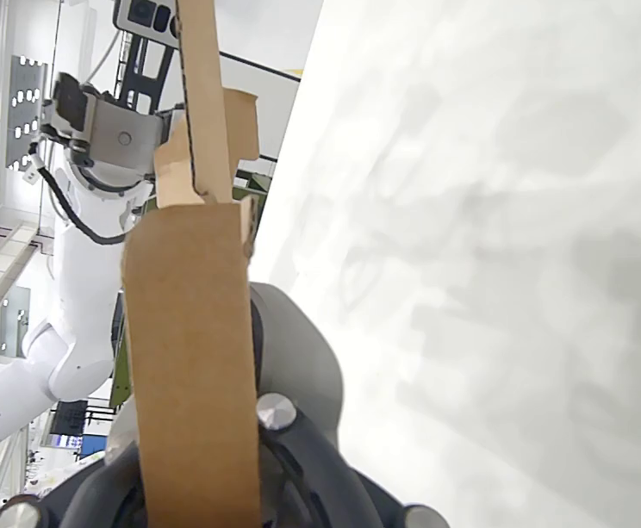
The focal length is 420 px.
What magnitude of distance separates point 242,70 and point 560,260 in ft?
5.11

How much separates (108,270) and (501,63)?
0.40 meters

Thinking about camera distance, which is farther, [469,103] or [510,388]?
[469,103]

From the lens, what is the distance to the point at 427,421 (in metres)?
0.30

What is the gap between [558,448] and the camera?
0.22 m

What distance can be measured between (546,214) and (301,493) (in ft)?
0.75

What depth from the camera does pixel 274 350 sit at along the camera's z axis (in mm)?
105

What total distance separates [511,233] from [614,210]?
0.191ft

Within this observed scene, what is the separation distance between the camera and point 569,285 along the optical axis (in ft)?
0.76

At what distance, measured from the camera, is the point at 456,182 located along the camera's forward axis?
0.32m

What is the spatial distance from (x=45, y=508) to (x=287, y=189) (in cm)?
57.0

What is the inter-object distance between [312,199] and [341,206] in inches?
3.07

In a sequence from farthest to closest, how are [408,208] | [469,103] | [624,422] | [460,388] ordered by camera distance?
[408,208] > [469,103] > [460,388] > [624,422]

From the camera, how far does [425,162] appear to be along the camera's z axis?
354 millimetres

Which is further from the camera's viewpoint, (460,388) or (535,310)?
(460,388)

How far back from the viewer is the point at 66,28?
18.597 ft

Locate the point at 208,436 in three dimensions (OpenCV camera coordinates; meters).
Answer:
(-0.021, 0.033, 0.074)

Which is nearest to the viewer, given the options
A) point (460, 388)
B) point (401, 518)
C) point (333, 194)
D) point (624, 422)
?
point (401, 518)

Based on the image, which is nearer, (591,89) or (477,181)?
(591,89)

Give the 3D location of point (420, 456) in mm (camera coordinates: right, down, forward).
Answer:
(72, 138, 298)

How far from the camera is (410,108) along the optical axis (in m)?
0.38

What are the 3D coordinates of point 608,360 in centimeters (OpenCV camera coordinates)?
(13.4, 4.5, 20.7)

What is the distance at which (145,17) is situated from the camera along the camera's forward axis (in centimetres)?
27.7
